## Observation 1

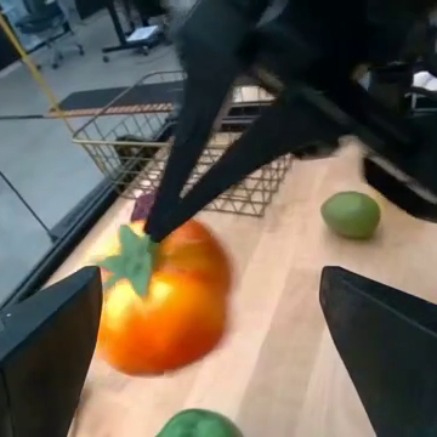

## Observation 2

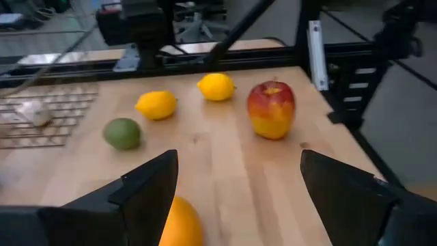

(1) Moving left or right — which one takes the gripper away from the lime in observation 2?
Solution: right
